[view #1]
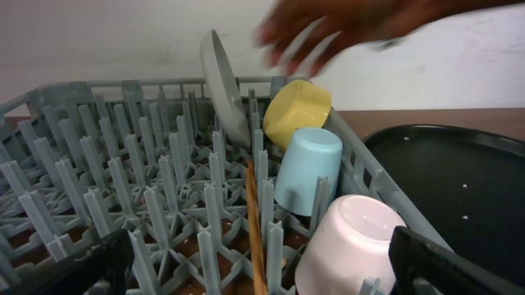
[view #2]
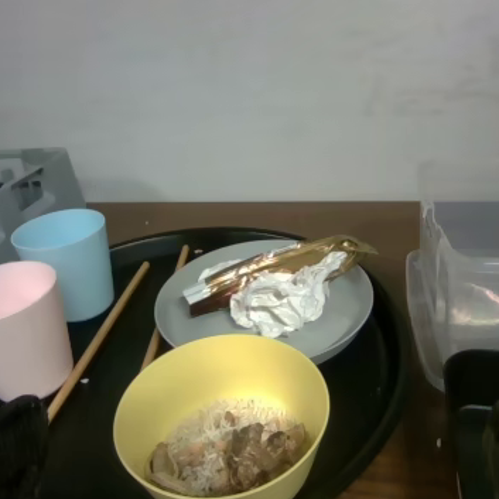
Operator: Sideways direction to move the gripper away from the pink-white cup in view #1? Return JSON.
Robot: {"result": "left"}
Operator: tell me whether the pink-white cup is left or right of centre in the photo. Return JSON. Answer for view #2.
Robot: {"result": "left"}
